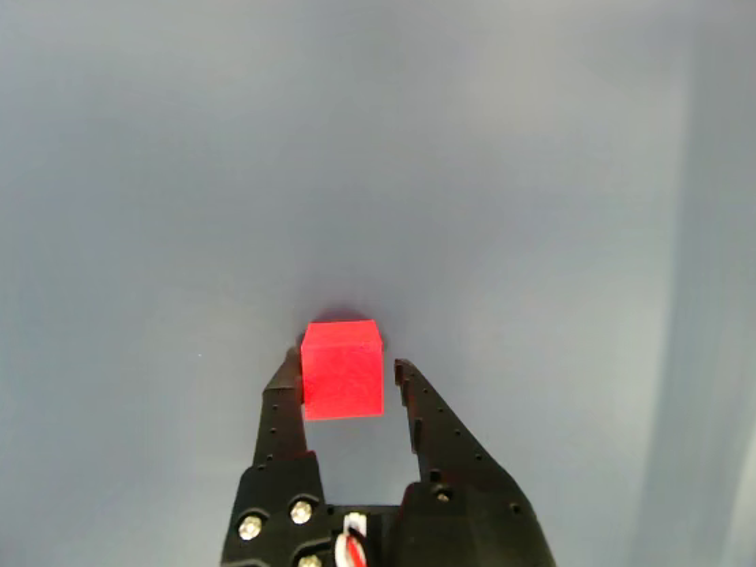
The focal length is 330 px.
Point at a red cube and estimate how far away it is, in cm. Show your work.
Location: (343, 361)
Edge pixels: (340, 322), (345, 417)
Size in the image = √((345 - 340)² + (417 - 322)²) = 95 px
Physical size ≈ 3.8 cm
Depth = focal length × physical size / size in the image = 330 × 3.8 / 95 = 13.2 cm
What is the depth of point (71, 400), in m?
0.143
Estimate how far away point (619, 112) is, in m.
0.151
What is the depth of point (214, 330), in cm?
14.8
